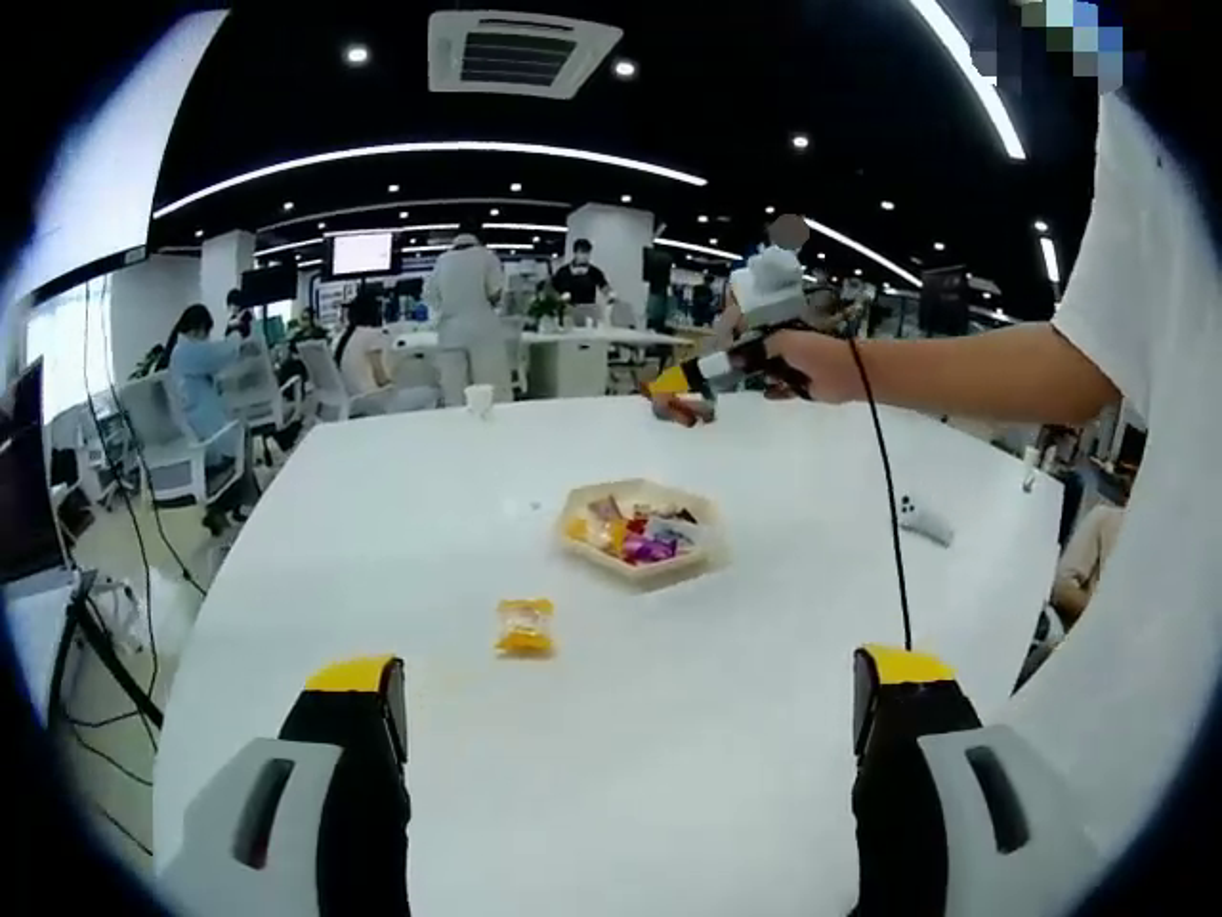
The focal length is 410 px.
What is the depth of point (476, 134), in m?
2.618
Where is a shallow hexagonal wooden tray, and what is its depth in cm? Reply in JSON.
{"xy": [631, 491], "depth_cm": 60.0}
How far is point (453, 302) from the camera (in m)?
2.057
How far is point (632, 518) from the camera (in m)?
0.548
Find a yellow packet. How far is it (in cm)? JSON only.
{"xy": [524, 616], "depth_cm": 35.7}
